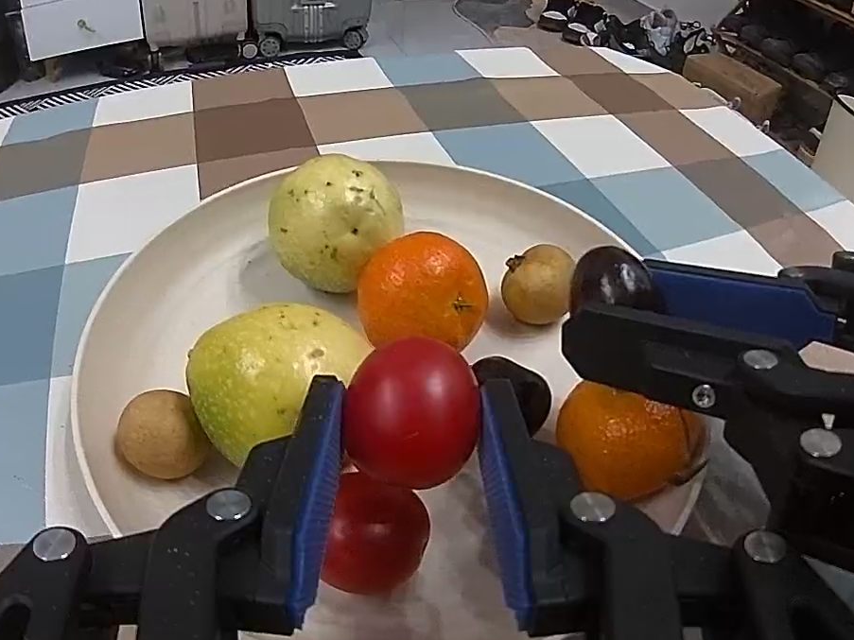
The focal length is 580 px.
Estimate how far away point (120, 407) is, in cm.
18.2
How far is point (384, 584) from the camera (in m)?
0.140
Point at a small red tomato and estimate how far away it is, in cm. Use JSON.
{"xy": [413, 400], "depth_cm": 11.1}
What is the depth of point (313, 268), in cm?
22.1
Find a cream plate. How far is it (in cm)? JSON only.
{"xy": [208, 268], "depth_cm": 24.7}
